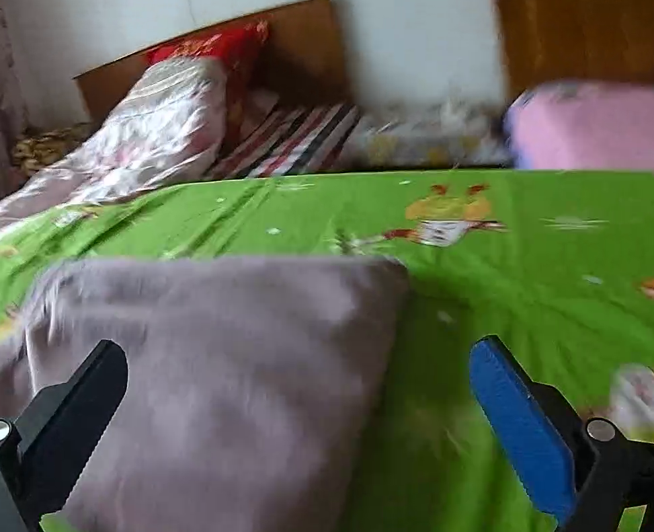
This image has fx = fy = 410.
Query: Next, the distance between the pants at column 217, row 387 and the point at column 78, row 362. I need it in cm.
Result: 12.7 cm.
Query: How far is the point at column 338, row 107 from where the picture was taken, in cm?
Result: 161.2 cm.
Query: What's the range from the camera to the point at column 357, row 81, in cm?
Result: 159.9 cm.
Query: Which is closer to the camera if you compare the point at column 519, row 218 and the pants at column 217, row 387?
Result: The pants at column 217, row 387.
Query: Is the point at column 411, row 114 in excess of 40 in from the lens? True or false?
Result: True.
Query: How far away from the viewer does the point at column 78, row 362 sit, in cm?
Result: 27.5 cm.
